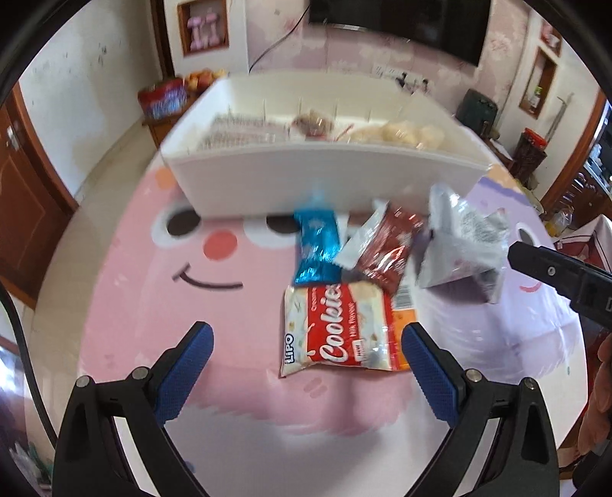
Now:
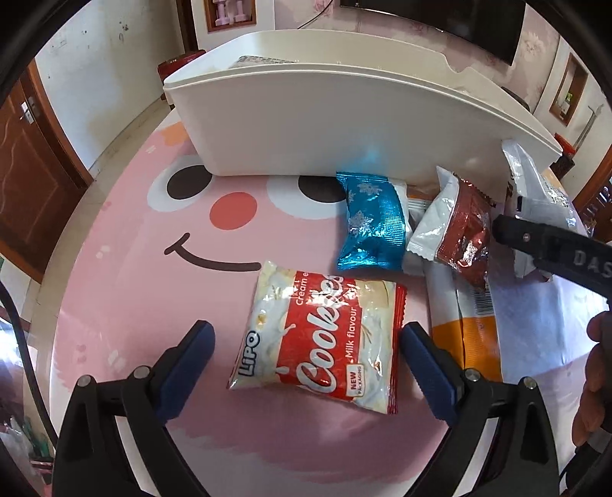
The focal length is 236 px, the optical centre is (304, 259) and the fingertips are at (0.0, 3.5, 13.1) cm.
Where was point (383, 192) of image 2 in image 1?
[327, 225]
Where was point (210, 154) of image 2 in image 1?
[200, 206]
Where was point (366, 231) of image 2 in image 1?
[313, 256]
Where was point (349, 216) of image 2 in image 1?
[302, 245]
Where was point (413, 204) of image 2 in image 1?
[351, 230]
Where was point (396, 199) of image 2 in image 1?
[336, 229]
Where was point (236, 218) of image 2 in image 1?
[223, 251]
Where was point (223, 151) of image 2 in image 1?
[210, 203]
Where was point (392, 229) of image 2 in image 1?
[331, 252]
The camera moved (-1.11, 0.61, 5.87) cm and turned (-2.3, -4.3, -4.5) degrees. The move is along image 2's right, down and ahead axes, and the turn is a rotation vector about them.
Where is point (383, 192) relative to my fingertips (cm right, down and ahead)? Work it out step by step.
Same point in image 1: (327, 225)
Lens distortion: too large to triangulate
Estimated depth ≈ 12.5 cm
Right of the camera ≈ 4.5 cm
Down from the camera ≈ -3.8 cm
From the fingertips = (right, down, depth) - fingertips = (4.5, -3.8, 12.5) - (0.0, 3.5, 13.1) = (4.5, -7.3, -0.6) cm
Is that point where the fingertips would close? no
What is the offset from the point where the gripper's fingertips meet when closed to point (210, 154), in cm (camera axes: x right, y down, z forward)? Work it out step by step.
Same point in image 1: (200, 206)
Lens distortion: too large to triangulate
Estimated depth ≈ 13.7 cm
Right of the camera ≈ -6.2 cm
Down from the camera ≈ -7.0 cm
From the fingertips = (right, down, depth) - fingertips = (-6.2, -7.0, 13.7) - (0.0, 3.5, 13.1) = (-6.2, -10.5, 0.6) cm
Is that point where the fingertips would close? no
